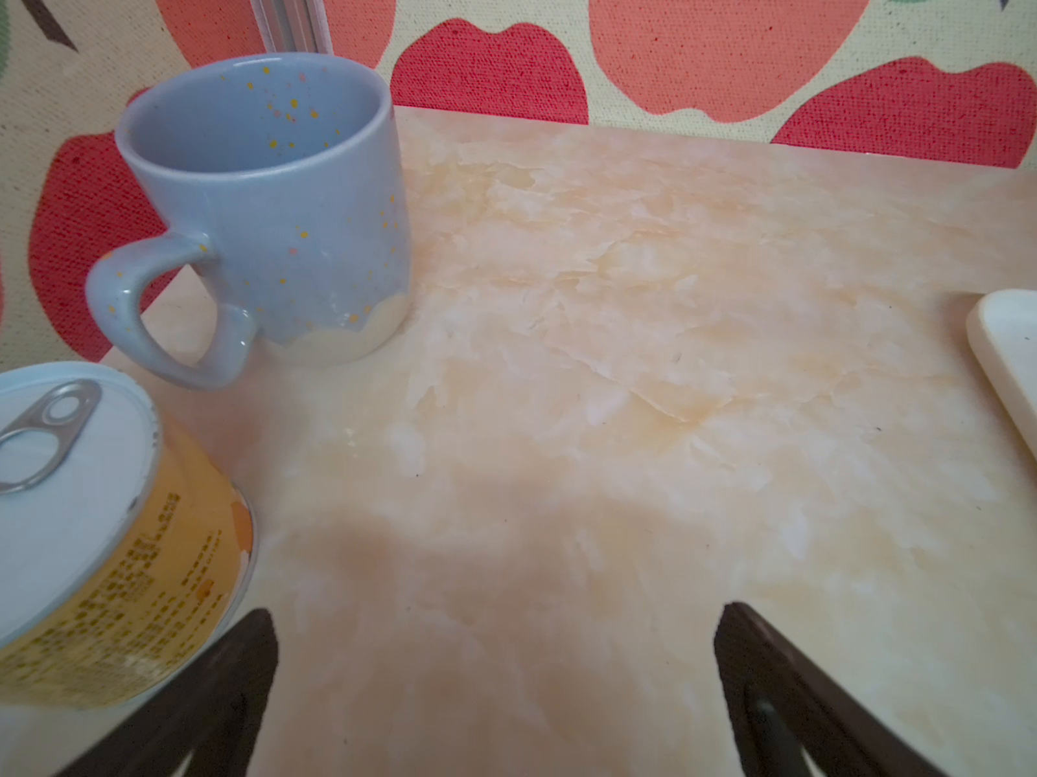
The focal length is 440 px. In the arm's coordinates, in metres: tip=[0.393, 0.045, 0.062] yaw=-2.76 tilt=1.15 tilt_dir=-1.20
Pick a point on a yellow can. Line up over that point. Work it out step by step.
Yellow can: pixel (30, 525)
Going straight down, the gripper lands at: (487, 665)
Offset right in the picture ≈ -0.108 m
Offset up in the picture ≈ 0.019 m
Picture right, in the arm's axes = (cos(yaw), sin(yaw)) = (cos(-2.76), sin(-2.76)) = (-0.928, -0.372)
Picture up, in the arm's axes = (-sin(yaw), cos(yaw)) = (0.372, -0.928)
Move = offset right * picture right + offset up * picture up = -0.108 * (-0.928, -0.372) + 0.019 * (0.372, -0.928) = (0.107, 0.023) m
New position = tip + move = (0.393, 0.045) + (0.107, 0.023) = (0.500, 0.068) m
Distance to move = sqrt(0.107^2 + 0.023^2) = 0.109 m
Lined up before moving (within 0.02 m)? 0.109 >= 0.02, so no
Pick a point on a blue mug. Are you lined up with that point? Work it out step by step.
Blue mug: pixel (273, 202)
Going straight down, the gripper lands at: (487, 665)
Offset right in the picture ≈ -0.067 m
Offset up in the picture ≈ 0.102 m
Picture right, in the arm's axes = (cos(yaw), sin(yaw)) = (cos(-2.76), sin(-2.76)) = (-0.928, -0.372)
Picture up, in the arm's axes = (-sin(yaw), cos(yaw)) = (0.372, -0.928)
Move = offset right * picture right + offset up * picture up = -0.067 * (-0.928, -0.372) + 0.102 * (0.372, -0.928) = (0.100, -0.070) m
New position = tip + move = (0.393, 0.045) + (0.100, -0.070) = (0.493, -0.025) m
Distance to move = sqrt(0.100^2 + (-0.070)^2) = 0.122 m
Lined up (within 0.02 m)? 0.122 >= 0.02, so no
